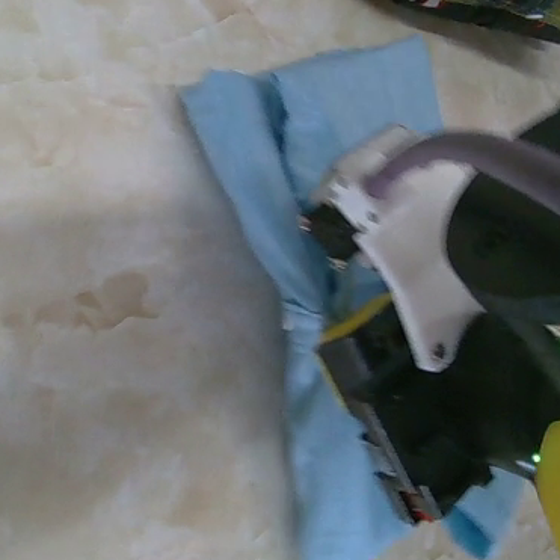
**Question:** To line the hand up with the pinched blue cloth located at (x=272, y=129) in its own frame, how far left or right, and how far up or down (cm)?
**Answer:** right by 1.7 and down by 2.7

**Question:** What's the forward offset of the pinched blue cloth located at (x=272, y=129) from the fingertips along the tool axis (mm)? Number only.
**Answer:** 269

